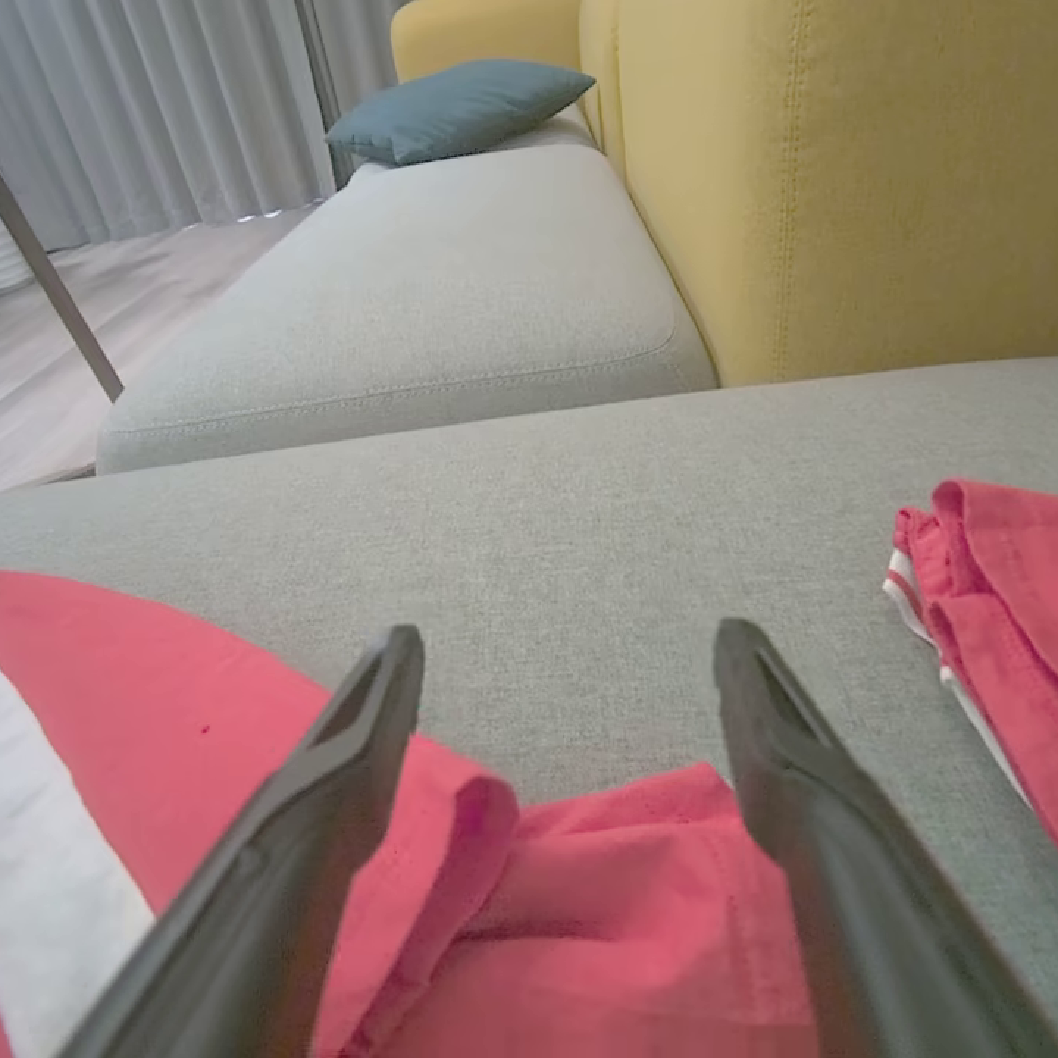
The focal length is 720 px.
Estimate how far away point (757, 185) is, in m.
0.489
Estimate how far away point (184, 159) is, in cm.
327.2
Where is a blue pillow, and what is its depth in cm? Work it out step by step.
Pixel: (456, 112)
Endpoints: (346, 149), (575, 71)
Size in pixels = √((575 - 346)² + (149 - 71)²) = 242 px
True size ≈ 52.6 cm
Distance = focal length × true size / size in pixels = 720 × 52.6 / 242 = 156.5 cm
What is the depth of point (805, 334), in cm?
52.2
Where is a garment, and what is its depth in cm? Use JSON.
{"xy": [18, 736], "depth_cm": 19.3}
